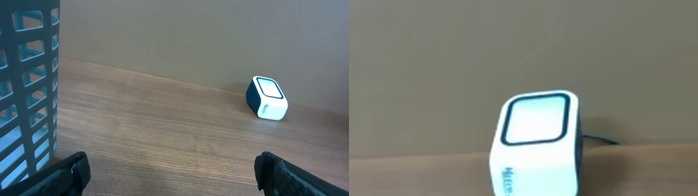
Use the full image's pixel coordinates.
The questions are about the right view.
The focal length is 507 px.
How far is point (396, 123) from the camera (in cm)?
69.2
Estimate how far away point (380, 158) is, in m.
0.720
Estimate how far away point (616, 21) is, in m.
0.575
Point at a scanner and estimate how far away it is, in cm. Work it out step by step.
Pixel: (538, 151)
Edge pixels: (491, 150), (583, 150)
Size in the image = 583 - 491 = 92 px
Physical size ≈ 9.4 cm
Distance from the camera = focal length * physical size / size in the image = 507 * 9.4 / 92 = 51.8 cm
